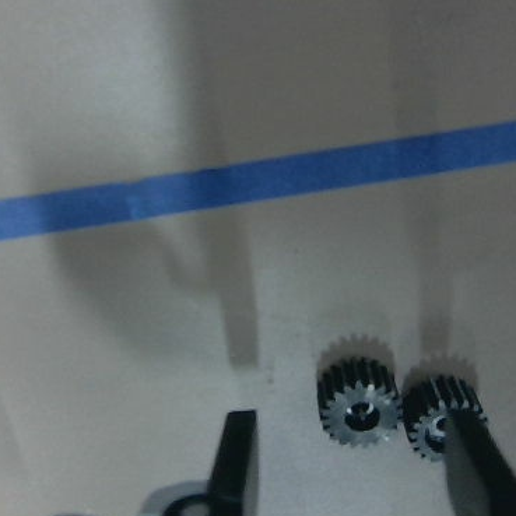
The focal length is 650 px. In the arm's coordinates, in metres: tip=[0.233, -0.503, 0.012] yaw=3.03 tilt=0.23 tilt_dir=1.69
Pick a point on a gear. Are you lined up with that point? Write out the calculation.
Gear: at (360, 406)
Going straight down, the gripper lands at: (345, 418)
Gap right in the picture ≈ 0.004 m
Gap up in the picture ≈ 0.000 m
Picture right, in the arm's axes = (cos(yaw), sin(yaw)) = (cos(3.03), sin(3.03)) = (-0.994, 0.111)
Picture up, in the arm's axes = (-sin(yaw), cos(yaw)) = (-0.111, -0.994)
Move = gap right × picture right + gap up × picture up = 0.004 × (-0.994, 0.111) + 0.000 × (-0.111, -0.994) = (-0.004, 0.000) m
Goal = tip + move = (0.233, -0.503) + (-0.004, 0.000) = (0.229, -0.503) m
Distance to move = √((-0.004)² + 0.000²) = 0.004 m
Lined up (within 0.02 m)? 0.004 < 0.02, so yes
